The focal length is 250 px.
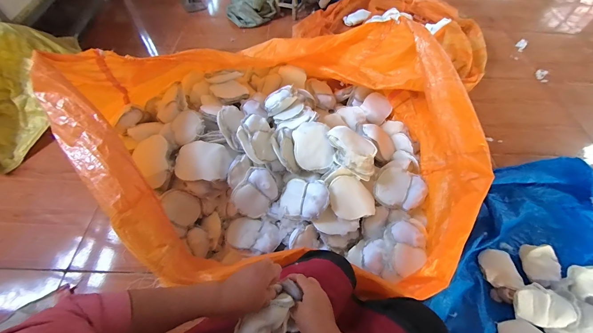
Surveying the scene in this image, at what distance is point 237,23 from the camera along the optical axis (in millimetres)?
1770

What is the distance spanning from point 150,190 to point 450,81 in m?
0.948

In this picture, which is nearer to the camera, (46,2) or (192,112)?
(192,112)

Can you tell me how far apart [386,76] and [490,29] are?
1.475 metres

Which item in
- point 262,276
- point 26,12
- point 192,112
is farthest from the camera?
point 26,12

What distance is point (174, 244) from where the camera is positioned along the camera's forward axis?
66.4 centimetres

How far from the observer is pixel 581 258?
0.973m

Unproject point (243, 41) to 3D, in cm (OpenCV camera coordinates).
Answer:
(-37.2, -88.0, 176.4)

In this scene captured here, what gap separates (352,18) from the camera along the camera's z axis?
1802 millimetres

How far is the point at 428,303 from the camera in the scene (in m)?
0.847

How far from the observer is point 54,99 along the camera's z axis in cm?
62.5

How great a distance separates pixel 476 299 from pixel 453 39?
1.418 meters

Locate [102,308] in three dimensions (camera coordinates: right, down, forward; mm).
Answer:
(-252, 186, 328)

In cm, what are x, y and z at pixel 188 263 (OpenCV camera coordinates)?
(-28.5, 25.6, 66.4)

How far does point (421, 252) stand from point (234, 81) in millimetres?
1023

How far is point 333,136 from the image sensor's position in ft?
2.745

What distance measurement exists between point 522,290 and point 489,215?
0.279m

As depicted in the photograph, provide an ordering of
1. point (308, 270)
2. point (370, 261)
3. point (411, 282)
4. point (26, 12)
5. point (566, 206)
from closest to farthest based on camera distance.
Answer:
1. point (308, 270)
2. point (411, 282)
3. point (370, 261)
4. point (566, 206)
5. point (26, 12)

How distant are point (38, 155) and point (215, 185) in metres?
0.859

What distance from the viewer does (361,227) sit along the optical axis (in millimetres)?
869

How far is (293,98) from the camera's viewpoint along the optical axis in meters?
0.998

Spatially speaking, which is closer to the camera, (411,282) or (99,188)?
(99,188)
